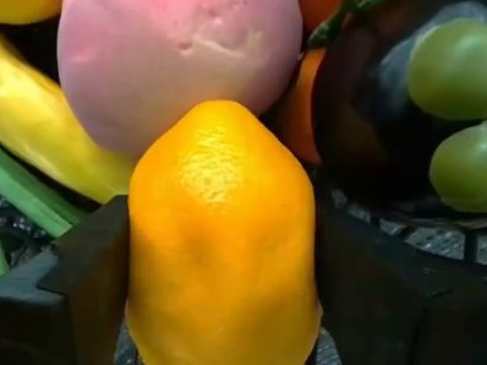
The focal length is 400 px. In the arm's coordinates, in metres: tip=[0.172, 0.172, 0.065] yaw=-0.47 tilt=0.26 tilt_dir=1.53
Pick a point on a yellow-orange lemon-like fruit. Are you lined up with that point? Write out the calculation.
Yellow-orange lemon-like fruit: at (222, 230)
Spot straight below the gripper: (226, 216)
Offset right in the image: about 0.000 m
Offset up in the image: about 0.004 m
Image right, in the arm's axes = (cos(yaw), sin(yaw)) = (cos(-0.47), sin(-0.47)) = (0.892, -0.453)
Image up, in the arm's axes = (-sin(yaw), cos(yaw)) = (0.453, 0.892)
Move = offset right * image right + offset up * image up = 0.000 * (0.892, -0.453) + 0.004 * (0.453, 0.892) = (0.002, 0.004) m
Goal = tip + move = (0.172, 0.172) + (0.002, 0.004) = (0.174, 0.176) m
Distance to move = sqrt(0.002^2 + 0.004^2) = 0.004 m
Lined up (within 0.02 m)? 0.004 < 0.02, so yes
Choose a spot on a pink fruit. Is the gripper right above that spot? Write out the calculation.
Pink fruit: at (175, 28)
Spot straight below the gripper: (226, 216)
Offset right in the image: about -0.014 m
Offset up in the image: about 0.051 m
Image right, in the arm's axes = (cos(yaw), sin(yaw)) = (cos(-0.47), sin(-0.47)) = (0.892, -0.453)
Image up, in the arm's axes = (-sin(yaw), cos(yaw)) = (0.453, 0.892)
Move = offset right * image right + offset up * image up = -0.014 * (0.892, -0.453) + 0.051 * (0.453, 0.892) = (0.011, 0.052) m
Goal = tip + move = (0.172, 0.172) + (0.011, 0.052) = (0.183, 0.224) m
Distance to move = sqrt(0.011^2 + 0.052^2) = 0.053 m
Lined up (within 0.02 m)? 0.053 >= 0.02, so no
